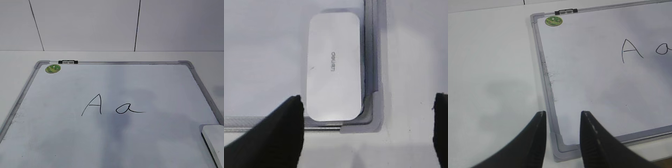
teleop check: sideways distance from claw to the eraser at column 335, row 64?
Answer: 1.3 inches left.
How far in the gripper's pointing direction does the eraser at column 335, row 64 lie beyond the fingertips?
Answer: Looks like 6.7 inches.
